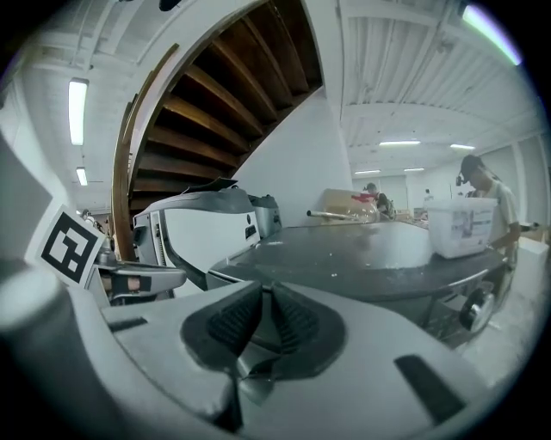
Operator: Next: pixel (373, 143) or pixel (157, 191), which is closer to the camera?
Robot: pixel (157, 191)
Operator: Say the depth of pixel (303, 194).
Robot: 1561 mm
Operator: Depth comparison between pixel (378, 131) and pixel (164, 167): which is farther?
Robot: pixel (378, 131)
Operator: Can you tell how far pixel (253, 100) is from the camera?
Robot: 1027 mm
